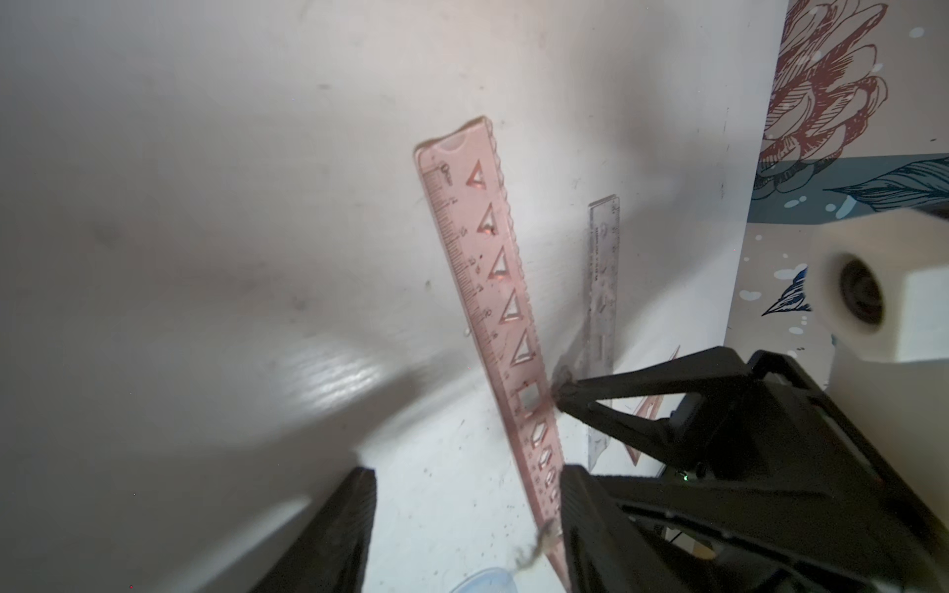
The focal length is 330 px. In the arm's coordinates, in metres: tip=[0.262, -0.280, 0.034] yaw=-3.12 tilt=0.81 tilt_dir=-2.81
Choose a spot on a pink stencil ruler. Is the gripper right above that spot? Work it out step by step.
Pink stencil ruler: pixel (459, 163)
Where the gripper would land: (422, 441)
Gap right in the picture: about 0.016 m
Gap up in the picture: about 0.083 m
Picture right, in the arm's axes = (cos(yaw), sin(yaw)) = (cos(-3.12), sin(-3.12)) = (-1.000, -0.022)
Picture up, in the arm's axes = (-sin(yaw), cos(yaw)) = (0.022, -1.000)
Move = gap right * picture right + gap up * picture up = 0.016 * (-1.000, -0.022) + 0.083 * (0.022, -1.000) = (-0.014, -0.083) m
Target = tip + move = (0.262, -0.280) + (-0.014, -0.083) = (0.248, -0.363) m
Length of the move = sqrt((-0.014)^2 + (-0.083)^2) = 0.084 m
Lined up (within 0.02 m)? 0.084 >= 0.02, so no
